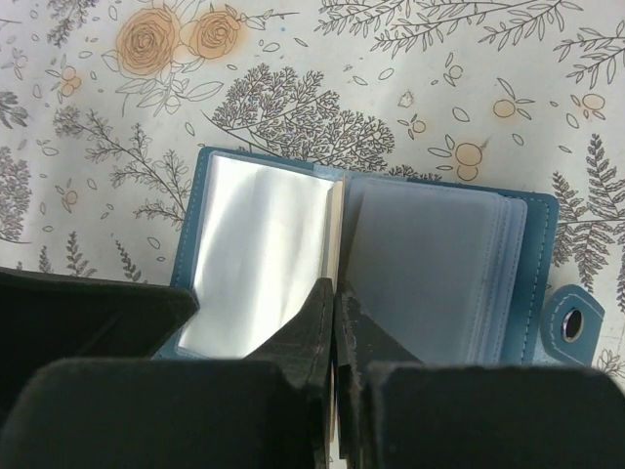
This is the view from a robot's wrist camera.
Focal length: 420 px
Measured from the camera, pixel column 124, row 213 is nine inches away.
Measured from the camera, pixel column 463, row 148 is seven inches away.
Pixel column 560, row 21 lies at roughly seven inches from the camera.
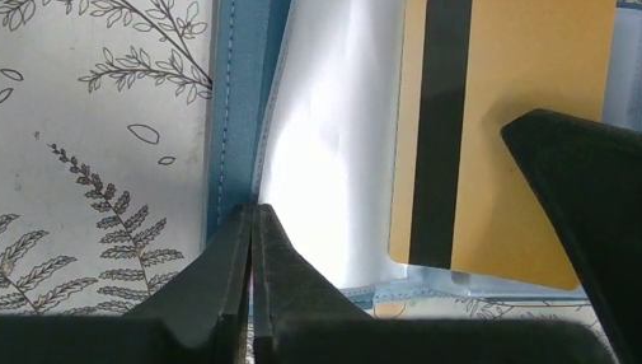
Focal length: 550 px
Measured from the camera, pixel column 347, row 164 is six inches away.
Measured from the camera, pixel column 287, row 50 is six inches away.
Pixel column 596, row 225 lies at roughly six inches from the camera.
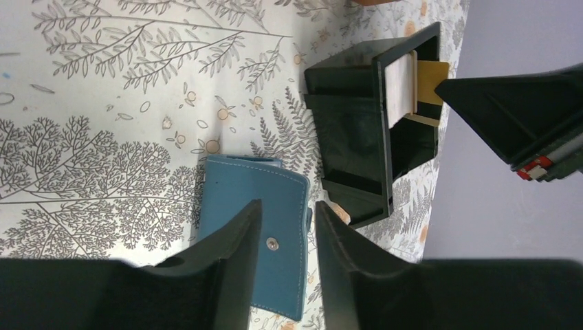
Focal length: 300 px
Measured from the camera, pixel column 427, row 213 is twenty-four inches away.
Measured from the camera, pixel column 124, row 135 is seven inches away.
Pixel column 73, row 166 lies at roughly six inches from the camera.
